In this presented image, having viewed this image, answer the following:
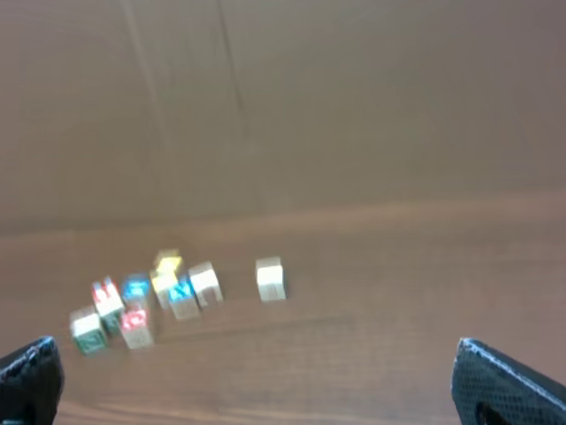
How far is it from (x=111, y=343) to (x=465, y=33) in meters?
0.58

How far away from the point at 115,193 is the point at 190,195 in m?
0.15

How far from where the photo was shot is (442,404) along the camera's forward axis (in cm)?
34.2

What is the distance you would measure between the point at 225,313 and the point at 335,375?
0.16 meters

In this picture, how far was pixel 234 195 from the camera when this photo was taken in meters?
0.69

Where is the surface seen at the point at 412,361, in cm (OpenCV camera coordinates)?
(12.0, 13.9, 38.4)

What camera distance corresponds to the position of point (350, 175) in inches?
25.32

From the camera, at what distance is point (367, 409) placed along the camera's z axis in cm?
34.8

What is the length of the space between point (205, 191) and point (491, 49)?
0.47m

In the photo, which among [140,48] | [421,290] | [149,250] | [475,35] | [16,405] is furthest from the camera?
[149,250]

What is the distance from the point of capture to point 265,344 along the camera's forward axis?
1.414ft

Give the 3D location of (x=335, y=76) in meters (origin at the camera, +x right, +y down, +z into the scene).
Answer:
(0.073, -0.191, 0.577)

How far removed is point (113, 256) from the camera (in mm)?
656

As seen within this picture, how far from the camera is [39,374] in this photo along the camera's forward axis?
8.2cm

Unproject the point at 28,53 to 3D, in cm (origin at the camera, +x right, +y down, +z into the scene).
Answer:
(-41.6, -26.0, 62.8)

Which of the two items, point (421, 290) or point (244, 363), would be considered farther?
point (421, 290)

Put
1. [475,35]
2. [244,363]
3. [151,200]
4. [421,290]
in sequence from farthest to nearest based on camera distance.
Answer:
[151,200]
[475,35]
[421,290]
[244,363]

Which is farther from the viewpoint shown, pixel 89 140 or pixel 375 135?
pixel 89 140

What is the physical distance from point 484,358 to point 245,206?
624 mm

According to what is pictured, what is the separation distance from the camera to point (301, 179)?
2.161 ft

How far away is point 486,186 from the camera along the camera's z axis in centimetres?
62.2

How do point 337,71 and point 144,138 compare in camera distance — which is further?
point 144,138

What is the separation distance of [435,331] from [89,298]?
17.82 inches
